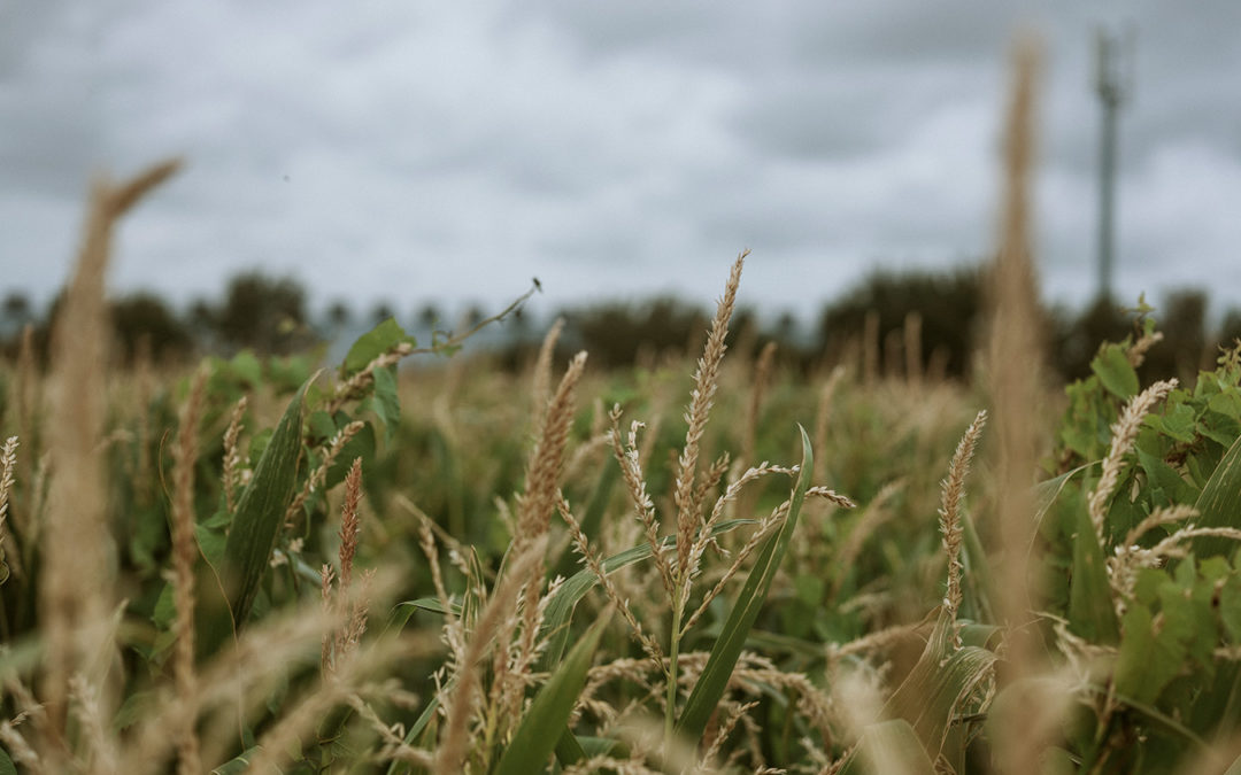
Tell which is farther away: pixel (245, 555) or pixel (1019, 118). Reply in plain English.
The farther one is pixel (245, 555).
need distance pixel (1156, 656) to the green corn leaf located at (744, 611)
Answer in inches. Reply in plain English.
About 11.6 in apart.
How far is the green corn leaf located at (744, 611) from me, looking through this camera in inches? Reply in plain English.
That's 35.7 in.
